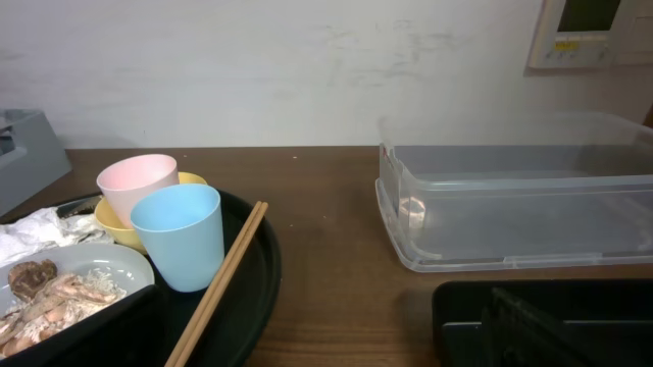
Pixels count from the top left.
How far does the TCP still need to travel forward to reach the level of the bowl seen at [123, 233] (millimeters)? About 212 millimeters along the axis.
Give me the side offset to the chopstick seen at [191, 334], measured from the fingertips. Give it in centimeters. 10.7 centimeters to the left.
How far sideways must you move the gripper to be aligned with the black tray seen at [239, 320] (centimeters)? 7.4 centimeters to the left, more or less.
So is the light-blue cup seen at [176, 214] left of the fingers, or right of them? That's left.
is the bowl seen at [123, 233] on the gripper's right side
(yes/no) no
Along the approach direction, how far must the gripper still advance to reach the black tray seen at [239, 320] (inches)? It's 5.5 inches.
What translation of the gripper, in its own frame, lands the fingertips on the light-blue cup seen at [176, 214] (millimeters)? Move 146 millimeters to the left, 93 millimeters down and 209 millimeters forward.
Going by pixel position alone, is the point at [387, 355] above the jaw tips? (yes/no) No.
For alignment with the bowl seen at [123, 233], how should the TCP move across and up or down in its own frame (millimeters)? The alignment correction needed for the bowl seen at [123, 233] in the gripper's own frame is 207 millimeters to the left and 117 millimeters down.
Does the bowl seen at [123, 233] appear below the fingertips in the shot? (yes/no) No.
